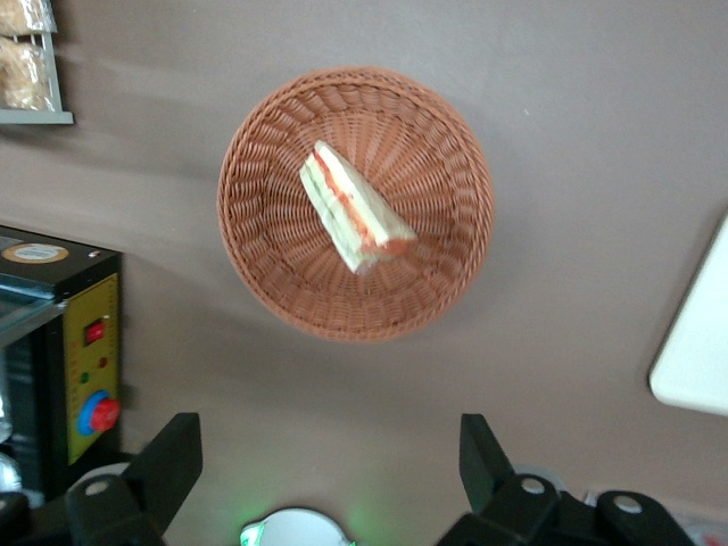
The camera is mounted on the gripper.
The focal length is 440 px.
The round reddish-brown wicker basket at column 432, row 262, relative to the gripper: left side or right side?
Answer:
right
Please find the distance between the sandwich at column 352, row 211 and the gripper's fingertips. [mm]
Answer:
282 millimeters
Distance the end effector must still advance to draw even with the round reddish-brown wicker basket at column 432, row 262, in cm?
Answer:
36.2 centimeters
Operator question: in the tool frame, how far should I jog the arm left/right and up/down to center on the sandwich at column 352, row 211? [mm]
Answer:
1 millimeter to the left, then 73 millimeters up
